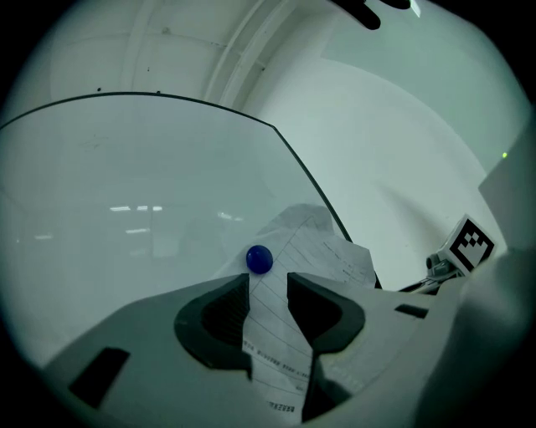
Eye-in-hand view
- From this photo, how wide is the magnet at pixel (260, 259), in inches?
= 1.0
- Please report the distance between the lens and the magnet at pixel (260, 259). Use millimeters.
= 119
